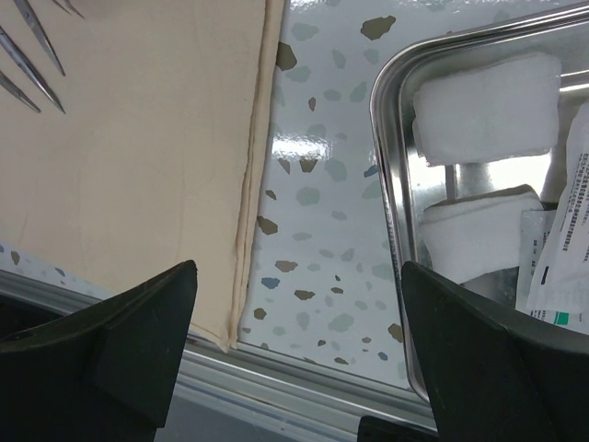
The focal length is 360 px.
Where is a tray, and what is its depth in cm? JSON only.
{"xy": [414, 186], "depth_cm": 23.6}
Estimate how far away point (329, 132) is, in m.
0.242
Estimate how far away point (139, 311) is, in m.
0.098
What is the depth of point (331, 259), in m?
0.287
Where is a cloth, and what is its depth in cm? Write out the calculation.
Pixel: (495, 112)
Opposite edges: (482, 69), (496, 159)
Size in pixels = sqrt((496 - 482)^2 + (159 - 69)^2) = 91 px
Physical size: about 4.9 cm
Distance = focal length * physical size / size in pixels = 360 * 4.9 / 91 = 19.4 cm
